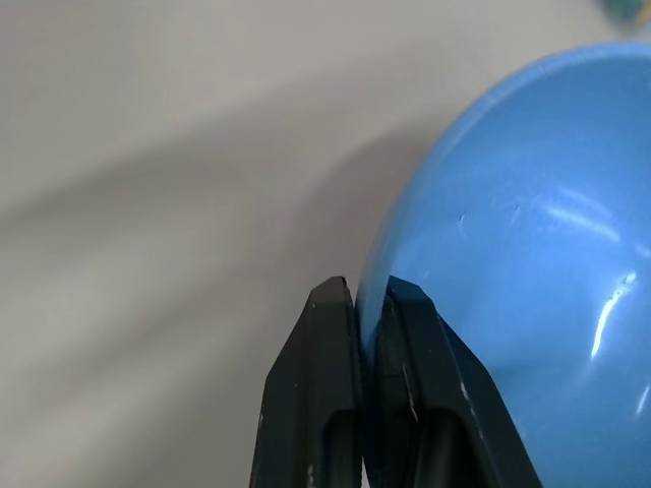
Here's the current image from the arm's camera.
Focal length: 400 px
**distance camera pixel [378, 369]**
6.7 cm

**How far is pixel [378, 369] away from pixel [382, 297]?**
1.3 cm

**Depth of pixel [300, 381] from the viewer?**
6.4 cm

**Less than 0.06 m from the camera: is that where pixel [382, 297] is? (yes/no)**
no

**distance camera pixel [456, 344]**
7.0 cm

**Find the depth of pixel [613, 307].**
13.8 cm

